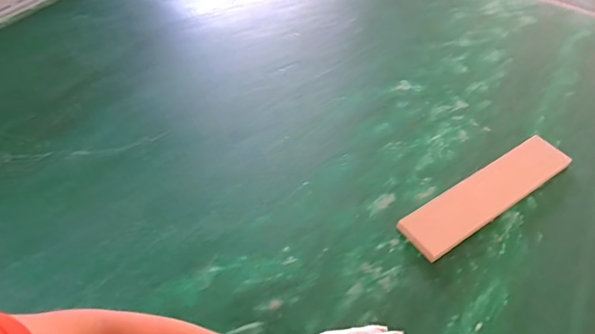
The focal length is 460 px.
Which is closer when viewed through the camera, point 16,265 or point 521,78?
point 16,265

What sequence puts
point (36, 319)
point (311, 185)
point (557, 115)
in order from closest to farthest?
point (36, 319)
point (311, 185)
point (557, 115)

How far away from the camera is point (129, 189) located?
0.75m

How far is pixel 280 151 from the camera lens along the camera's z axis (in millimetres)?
843

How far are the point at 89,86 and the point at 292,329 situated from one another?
2.124 ft

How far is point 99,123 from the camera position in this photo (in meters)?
0.88

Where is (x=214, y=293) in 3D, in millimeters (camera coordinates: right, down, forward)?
(-118, 180, 651)

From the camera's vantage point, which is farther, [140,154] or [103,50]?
[103,50]

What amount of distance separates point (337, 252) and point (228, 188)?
0.21 m

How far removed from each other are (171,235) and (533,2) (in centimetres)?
114.3

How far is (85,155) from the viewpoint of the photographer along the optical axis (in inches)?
32.02

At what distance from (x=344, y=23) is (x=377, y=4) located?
164 millimetres

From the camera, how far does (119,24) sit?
107.5 cm

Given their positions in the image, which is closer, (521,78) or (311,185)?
(311,185)

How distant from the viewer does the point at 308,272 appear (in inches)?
26.78

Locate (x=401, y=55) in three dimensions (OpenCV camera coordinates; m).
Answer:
(0.244, -0.263, 1.076)

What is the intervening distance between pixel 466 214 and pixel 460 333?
0.656ft

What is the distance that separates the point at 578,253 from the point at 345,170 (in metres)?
0.40

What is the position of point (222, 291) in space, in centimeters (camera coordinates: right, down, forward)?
(-10.8, 17.7, 65.3)

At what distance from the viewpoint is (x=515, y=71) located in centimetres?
104.8

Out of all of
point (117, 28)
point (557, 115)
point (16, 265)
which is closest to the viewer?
point (16, 265)

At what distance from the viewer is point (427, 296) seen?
66.5 cm

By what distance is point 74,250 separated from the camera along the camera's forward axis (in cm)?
68.2
